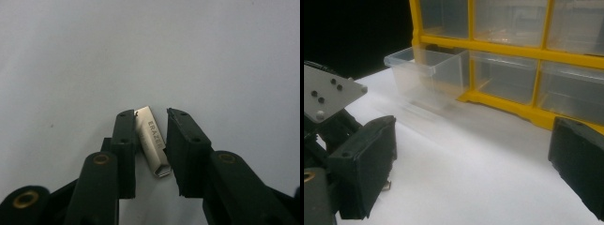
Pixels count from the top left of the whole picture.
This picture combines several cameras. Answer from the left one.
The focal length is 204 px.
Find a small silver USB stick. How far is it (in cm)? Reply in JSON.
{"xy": [152, 141], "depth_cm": 9.4}
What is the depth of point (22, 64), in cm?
13.0
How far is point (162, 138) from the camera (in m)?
0.096
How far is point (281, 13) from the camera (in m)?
0.126
